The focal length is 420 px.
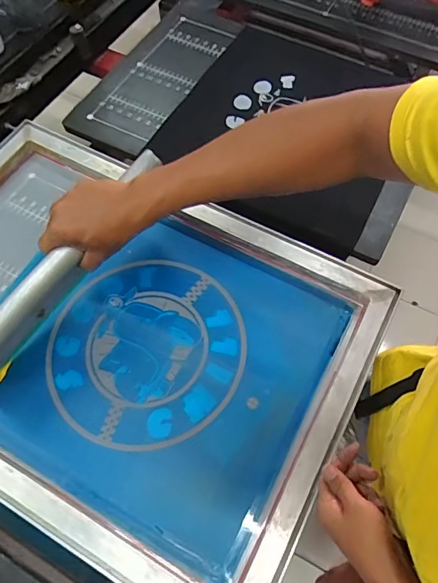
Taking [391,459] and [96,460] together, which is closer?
[391,459]

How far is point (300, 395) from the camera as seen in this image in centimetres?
53.8

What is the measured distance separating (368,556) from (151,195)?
1.348ft

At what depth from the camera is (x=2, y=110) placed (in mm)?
746

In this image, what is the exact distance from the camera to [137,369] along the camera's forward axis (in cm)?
56.2

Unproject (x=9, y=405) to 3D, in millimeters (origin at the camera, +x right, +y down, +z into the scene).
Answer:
(-268, 148, 546)

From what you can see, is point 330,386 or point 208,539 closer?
point 208,539

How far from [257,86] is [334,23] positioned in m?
0.249

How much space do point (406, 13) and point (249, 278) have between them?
28.74 inches

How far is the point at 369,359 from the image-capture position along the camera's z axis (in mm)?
536

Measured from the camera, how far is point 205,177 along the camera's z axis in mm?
415

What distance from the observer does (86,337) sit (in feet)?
1.915

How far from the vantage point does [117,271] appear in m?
0.634

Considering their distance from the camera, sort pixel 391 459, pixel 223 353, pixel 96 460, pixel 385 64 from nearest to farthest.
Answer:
pixel 391 459, pixel 96 460, pixel 223 353, pixel 385 64

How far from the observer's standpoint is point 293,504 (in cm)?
45.5

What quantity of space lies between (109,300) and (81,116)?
40.0cm

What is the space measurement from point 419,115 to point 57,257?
37.0 centimetres

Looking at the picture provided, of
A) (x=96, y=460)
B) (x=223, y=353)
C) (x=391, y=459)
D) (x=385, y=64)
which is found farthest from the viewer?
(x=385, y=64)

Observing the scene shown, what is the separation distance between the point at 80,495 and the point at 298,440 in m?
0.265

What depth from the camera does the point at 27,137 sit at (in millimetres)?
725

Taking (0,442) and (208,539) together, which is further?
(0,442)

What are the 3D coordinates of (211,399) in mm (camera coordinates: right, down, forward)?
(-9, 139, 534)

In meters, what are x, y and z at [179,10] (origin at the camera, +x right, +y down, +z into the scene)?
(-0.084, -0.603, 0.933)
